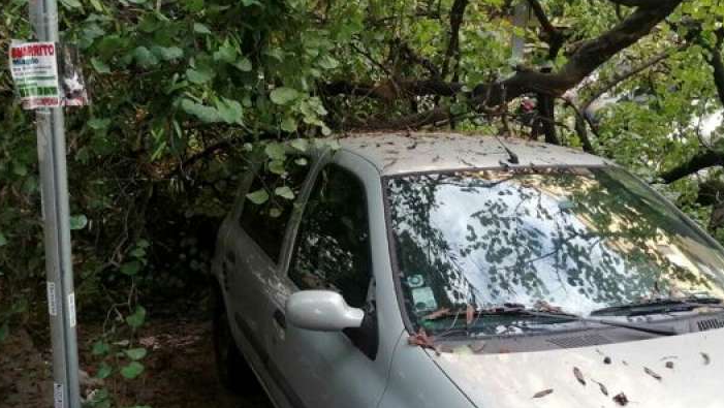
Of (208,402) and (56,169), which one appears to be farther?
(208,402)

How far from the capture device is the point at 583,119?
558 centimetres

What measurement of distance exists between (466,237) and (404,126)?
6.35 ft

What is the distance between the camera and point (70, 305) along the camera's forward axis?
2.19 meters

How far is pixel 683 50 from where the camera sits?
5356 millimetres

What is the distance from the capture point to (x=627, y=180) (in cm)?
335

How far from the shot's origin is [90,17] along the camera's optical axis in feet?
8.91

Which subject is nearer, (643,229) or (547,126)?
(643,229)

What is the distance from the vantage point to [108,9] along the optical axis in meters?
2.85

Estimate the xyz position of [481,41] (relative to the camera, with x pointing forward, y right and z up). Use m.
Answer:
(5.19, 0.84, 1.14)

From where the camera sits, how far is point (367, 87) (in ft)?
15.8

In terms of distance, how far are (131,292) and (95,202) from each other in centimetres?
43

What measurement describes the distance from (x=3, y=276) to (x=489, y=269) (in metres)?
2.08

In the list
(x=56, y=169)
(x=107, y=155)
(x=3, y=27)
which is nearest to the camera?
(x=56, y=169)

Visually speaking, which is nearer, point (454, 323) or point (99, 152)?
point (454, 323)

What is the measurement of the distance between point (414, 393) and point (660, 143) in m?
3.75

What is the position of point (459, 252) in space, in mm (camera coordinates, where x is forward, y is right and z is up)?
(2688, 353, -176)

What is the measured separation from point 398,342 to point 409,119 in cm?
256

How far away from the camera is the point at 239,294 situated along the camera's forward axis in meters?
4.00

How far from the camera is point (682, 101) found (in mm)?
5149

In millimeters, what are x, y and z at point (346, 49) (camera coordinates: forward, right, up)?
(4337, -91, 910)

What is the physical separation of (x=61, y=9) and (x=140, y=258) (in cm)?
103

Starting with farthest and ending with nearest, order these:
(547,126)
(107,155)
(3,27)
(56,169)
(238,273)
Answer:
(547,126)
(238,273)
(107,155)
(3,27)
(56,169)
